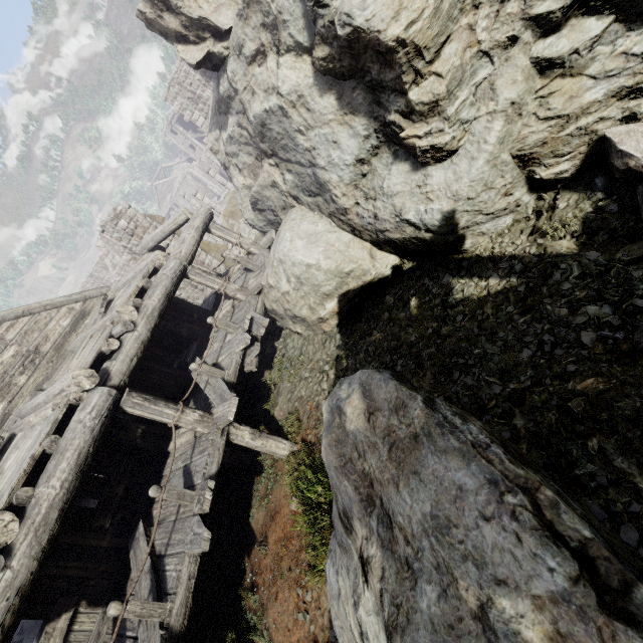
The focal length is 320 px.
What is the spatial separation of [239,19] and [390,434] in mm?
8167

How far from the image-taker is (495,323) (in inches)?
201

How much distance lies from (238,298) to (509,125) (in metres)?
7.64

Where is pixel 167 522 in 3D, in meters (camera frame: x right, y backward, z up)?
(-2.92, -6.09, -3.82)

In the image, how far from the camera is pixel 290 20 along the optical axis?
5621 mm

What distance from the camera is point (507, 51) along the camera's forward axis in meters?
4.31

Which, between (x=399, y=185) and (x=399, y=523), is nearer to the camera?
(x=399, y=523)

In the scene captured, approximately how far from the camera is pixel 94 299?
912cm

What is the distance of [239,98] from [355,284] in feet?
18.2

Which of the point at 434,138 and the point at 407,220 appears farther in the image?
the point at 407,220

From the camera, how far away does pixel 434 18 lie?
4152 mm

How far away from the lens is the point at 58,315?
829cm

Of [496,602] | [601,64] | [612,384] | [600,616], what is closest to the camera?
[600,616]

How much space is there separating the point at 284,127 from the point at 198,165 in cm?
4108

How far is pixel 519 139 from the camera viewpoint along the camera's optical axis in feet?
15.5

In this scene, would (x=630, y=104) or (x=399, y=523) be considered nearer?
(x=399, y=523)

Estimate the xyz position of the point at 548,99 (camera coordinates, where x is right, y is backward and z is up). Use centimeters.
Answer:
(311, -441, 304)

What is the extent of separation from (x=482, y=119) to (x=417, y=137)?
927 mm

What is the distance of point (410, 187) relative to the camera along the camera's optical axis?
5.78 metres

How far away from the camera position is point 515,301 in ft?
16.3

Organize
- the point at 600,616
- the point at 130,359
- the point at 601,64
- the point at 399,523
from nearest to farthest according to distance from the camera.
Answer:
the point at 600,616
the point at 399,523
the point at 601,64
the point at 130,359

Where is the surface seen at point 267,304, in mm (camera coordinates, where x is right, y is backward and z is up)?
(-1631, -9758, 503)

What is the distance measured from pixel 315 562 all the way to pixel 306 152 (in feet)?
27.0
